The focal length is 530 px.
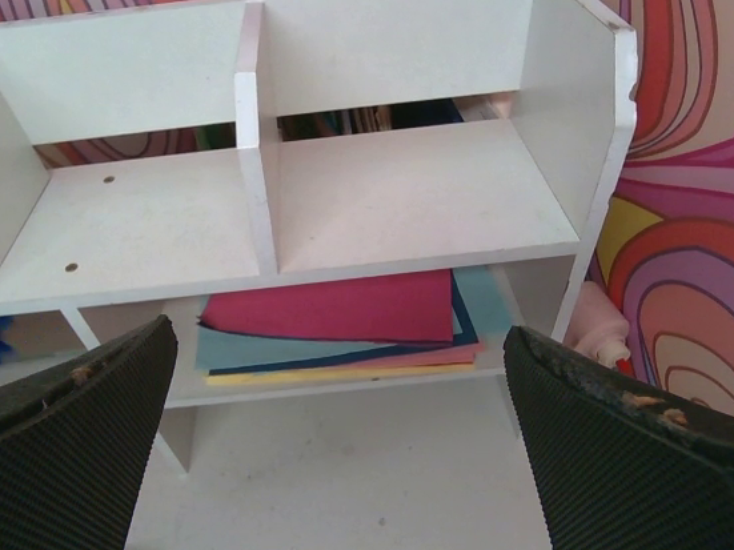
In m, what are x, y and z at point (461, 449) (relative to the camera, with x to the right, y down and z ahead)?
(0.088, 0.163, 0.495)

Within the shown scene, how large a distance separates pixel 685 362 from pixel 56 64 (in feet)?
1.75

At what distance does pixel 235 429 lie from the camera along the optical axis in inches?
20.37

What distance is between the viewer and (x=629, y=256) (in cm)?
48.9

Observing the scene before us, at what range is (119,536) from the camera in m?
0.11

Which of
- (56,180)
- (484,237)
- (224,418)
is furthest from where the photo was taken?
(224,418)

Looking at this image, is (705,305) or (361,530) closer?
(705,305)

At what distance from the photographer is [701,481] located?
0.07 m

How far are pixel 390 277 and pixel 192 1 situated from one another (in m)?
0.25

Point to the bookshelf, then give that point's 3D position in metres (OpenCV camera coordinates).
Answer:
(386, 200), at (0.013, -0.050, 0.354)

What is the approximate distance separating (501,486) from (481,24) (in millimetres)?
375

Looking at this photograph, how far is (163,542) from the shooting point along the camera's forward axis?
0.45 meters

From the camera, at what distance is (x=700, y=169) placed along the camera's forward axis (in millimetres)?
386

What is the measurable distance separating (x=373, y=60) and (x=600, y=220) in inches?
7.17

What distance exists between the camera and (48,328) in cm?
61.2

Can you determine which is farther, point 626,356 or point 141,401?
point 626,356

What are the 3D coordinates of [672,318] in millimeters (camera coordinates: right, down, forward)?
(259, 37, 456)

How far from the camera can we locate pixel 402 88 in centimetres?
38.1
